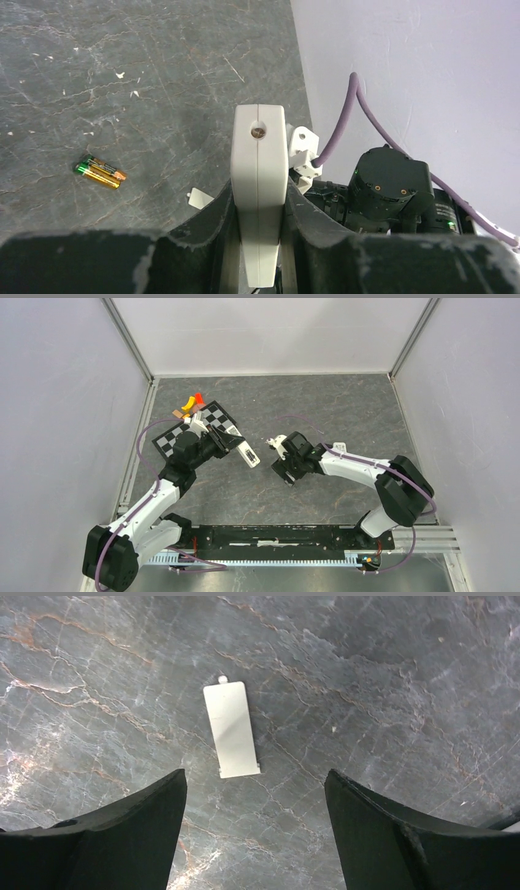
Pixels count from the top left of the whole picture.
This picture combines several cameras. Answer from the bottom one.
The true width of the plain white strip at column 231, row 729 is 2.5 centimeters.
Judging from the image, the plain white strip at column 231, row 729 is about 6.7 centimeters long.
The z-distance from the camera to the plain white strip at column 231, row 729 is 16.5 centimeters.
